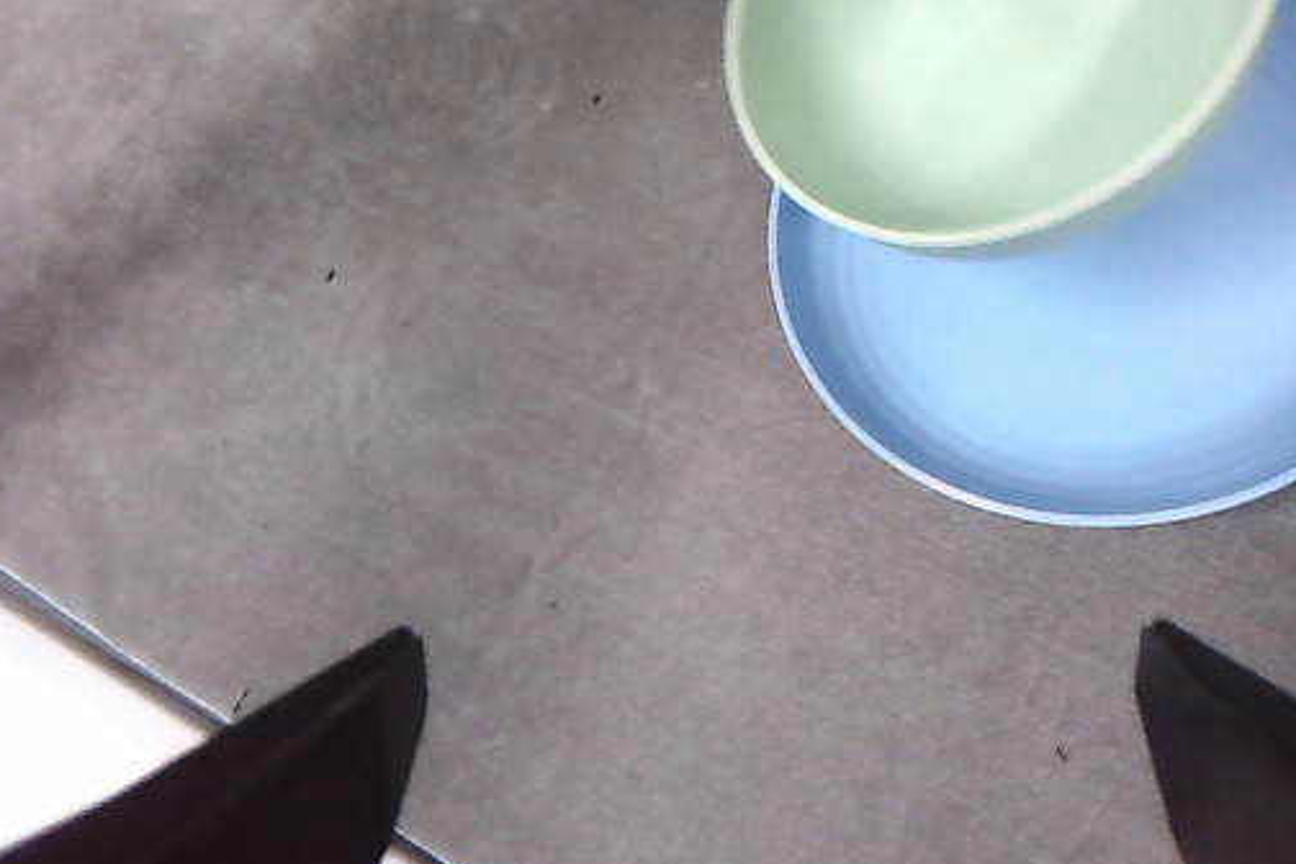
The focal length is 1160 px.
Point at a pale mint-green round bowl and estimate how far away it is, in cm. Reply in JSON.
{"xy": [975, 55], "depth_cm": 33.9}
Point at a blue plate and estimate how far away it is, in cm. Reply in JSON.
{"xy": [1163, 363], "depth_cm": 33.8}
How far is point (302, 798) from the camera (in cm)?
9.6
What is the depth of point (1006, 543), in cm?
33.7
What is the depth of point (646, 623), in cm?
35.9
